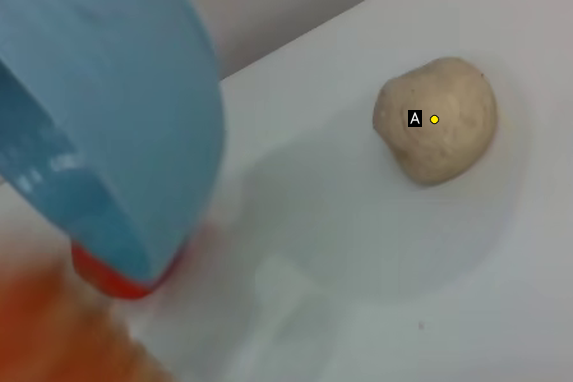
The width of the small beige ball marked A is 5 cm.
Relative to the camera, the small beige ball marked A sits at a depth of 35 cm.
